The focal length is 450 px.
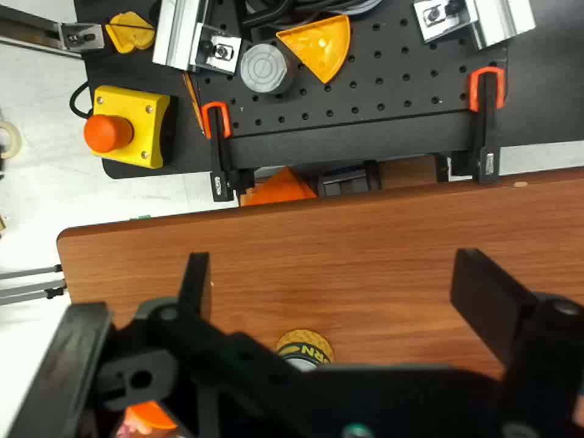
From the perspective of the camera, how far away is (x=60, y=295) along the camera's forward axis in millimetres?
1456

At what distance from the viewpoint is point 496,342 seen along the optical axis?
14.1cm

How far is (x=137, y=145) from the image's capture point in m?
0.47

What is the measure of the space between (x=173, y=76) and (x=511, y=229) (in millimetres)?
388

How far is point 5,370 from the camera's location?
1.57 meters

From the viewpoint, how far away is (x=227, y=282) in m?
0.49

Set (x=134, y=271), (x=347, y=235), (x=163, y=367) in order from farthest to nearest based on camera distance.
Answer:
(x=134, y=271)
(x=347, y=235)
(x=163, y=367)

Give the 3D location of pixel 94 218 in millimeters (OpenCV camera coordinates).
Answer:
(-627, -1, 1368)

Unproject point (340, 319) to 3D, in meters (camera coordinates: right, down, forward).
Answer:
(0.051, 0.107, 0.481)

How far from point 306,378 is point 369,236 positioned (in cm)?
37.9

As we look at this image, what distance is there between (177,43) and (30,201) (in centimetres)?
118.5

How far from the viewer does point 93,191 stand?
1345 millimetres

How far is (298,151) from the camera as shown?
0.50 metres

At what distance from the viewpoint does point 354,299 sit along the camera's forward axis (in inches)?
18.68

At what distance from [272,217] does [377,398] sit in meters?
0.39

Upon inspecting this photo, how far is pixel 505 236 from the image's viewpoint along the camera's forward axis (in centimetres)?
43.8

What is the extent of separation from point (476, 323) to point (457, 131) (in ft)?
1.17

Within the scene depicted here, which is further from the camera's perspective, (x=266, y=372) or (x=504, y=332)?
(x=504, y=332)

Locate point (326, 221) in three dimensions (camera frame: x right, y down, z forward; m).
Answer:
(0.035, 0.003, 0.461)

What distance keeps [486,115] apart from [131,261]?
402 millimetres

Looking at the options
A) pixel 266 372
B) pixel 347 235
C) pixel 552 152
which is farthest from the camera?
pixel 552 152

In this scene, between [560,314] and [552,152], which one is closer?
[560,314]

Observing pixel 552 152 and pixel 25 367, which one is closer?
pixel 552 152
